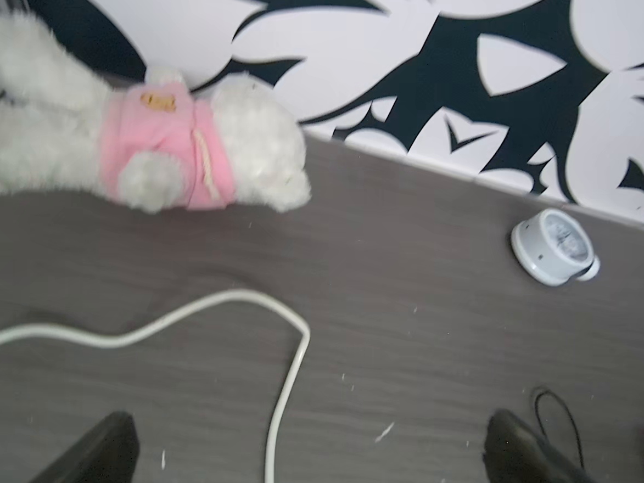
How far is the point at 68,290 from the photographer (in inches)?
12.40

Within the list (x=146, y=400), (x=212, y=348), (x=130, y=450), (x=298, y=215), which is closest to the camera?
(x=130, y=450)

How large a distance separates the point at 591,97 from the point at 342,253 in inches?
14.85

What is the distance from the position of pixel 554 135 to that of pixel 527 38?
6.27 inches

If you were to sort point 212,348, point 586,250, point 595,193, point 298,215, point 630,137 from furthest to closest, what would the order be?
point 595,193, point 630,137, point 586,250, point 298,215, point 212,348

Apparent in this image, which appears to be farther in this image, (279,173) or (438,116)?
(438,116)

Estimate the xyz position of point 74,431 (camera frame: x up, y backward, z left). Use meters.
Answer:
(-0.132, -0.270, 0.185)

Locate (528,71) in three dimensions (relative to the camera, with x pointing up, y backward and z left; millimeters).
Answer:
(196, -458, -251)

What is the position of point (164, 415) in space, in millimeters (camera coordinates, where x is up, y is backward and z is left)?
(-130, -294, 127)

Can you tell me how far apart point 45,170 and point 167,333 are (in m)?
0.158

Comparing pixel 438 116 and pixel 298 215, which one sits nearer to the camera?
pixel 298 215

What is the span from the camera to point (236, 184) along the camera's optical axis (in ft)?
1.105

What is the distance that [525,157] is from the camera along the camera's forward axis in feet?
1.838

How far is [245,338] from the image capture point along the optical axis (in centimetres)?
34.4

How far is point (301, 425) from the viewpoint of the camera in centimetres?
32.3

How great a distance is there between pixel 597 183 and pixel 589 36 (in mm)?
256

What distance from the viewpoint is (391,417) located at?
351mm

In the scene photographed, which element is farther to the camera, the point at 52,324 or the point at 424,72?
the point at 424,72

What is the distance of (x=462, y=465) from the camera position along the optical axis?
348mm

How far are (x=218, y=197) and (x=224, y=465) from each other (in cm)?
21.0

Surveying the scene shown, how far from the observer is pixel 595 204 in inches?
24.98

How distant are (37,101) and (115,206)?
110mm

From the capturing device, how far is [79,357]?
0.293 metres
